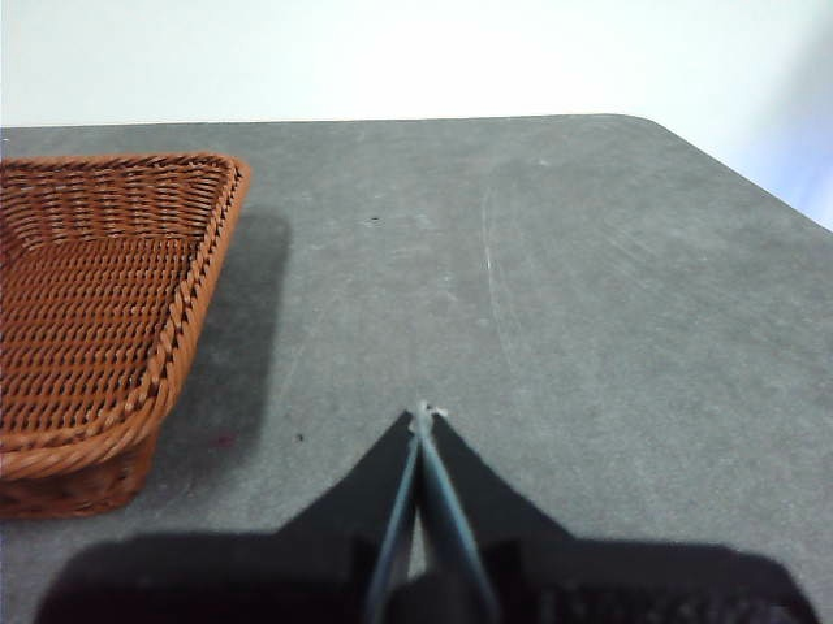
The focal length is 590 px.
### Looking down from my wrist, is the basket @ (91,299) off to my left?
yes

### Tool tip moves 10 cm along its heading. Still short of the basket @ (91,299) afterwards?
yes

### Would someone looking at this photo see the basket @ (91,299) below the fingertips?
no

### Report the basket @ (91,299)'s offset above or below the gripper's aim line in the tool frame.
down 5.1 cm

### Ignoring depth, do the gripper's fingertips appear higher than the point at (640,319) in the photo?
no

